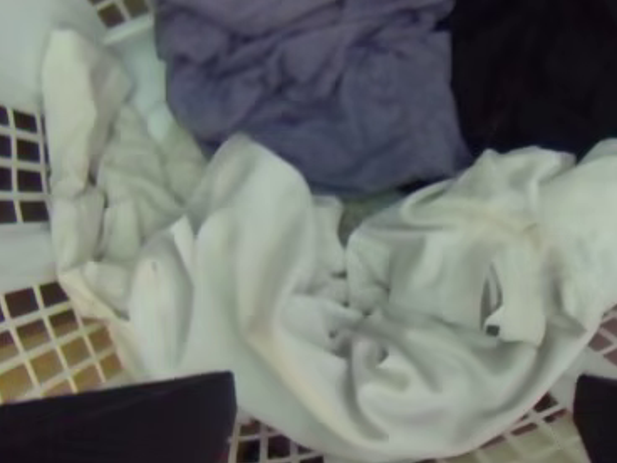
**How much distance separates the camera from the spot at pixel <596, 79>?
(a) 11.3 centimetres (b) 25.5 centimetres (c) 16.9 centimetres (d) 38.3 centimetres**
d

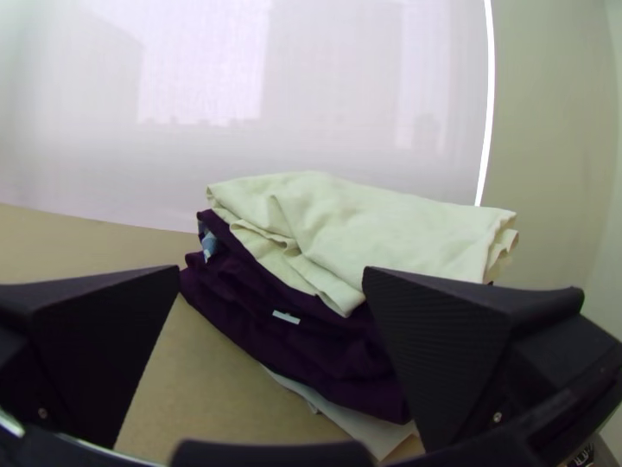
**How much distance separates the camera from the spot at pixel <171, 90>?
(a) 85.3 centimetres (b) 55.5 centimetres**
b

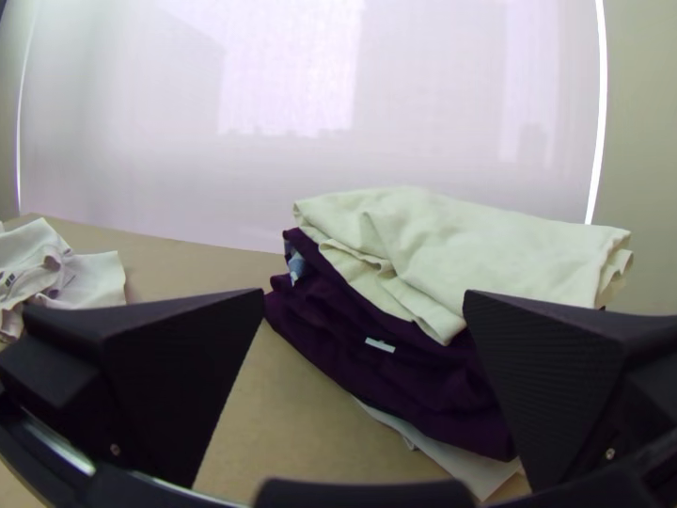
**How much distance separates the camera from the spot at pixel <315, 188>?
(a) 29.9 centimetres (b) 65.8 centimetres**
b

